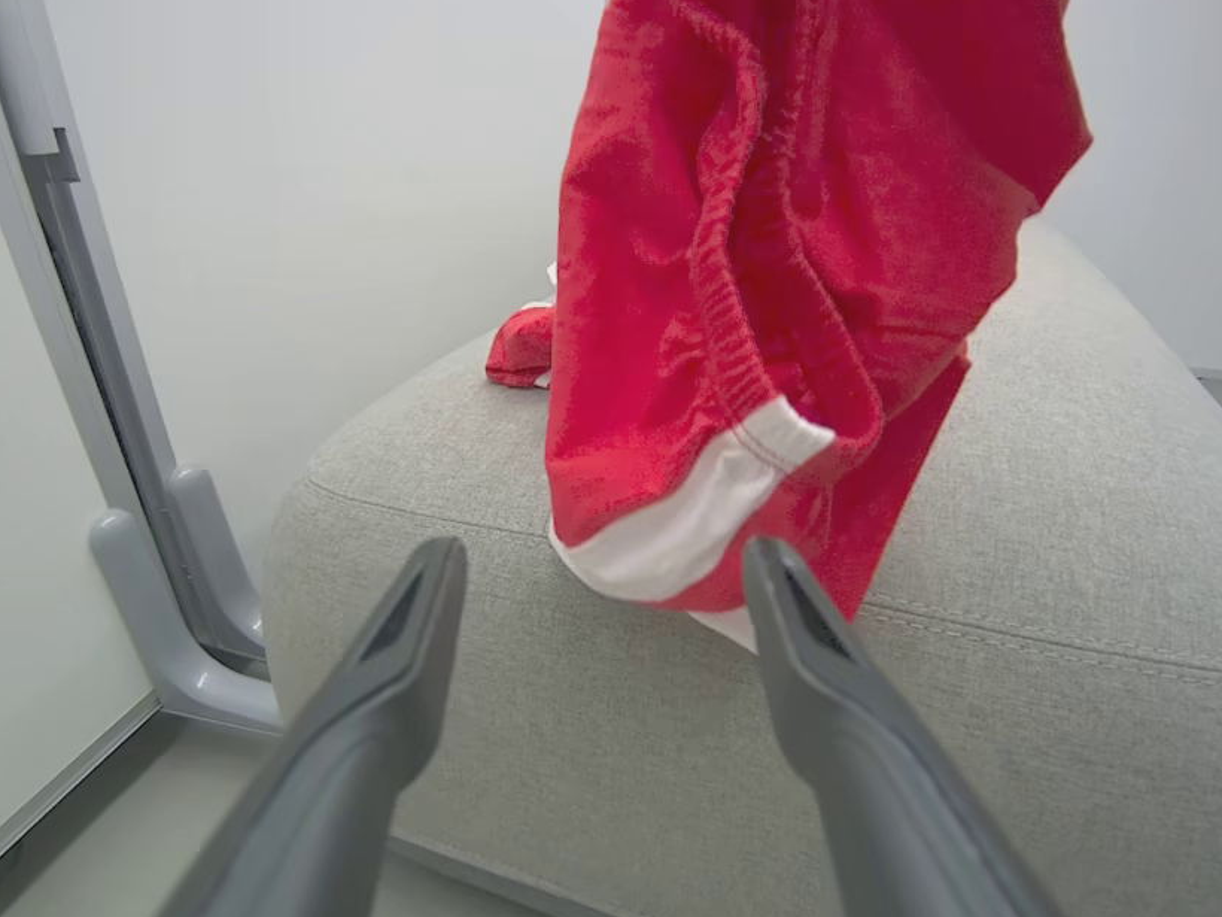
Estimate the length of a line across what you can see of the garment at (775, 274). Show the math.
Physical size ≈ 12.4 cm
Opposite edges: (560, 202), (964, 338)
Size in the image = sqrt((964 - 560)^2 + (338 - 202)^2) = 426 px
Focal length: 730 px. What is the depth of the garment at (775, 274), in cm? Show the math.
Depth = focal length * physical size / size in the image = 730 * 12.4 / 426 = 21.2 cm
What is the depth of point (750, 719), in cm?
29.9
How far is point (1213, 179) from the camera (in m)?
1.092
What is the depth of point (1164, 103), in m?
1.065
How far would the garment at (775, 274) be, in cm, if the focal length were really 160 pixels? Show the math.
Depth = focal length * physical size / size in the image = 160 * 12.4 / 426 = 4.7 cm
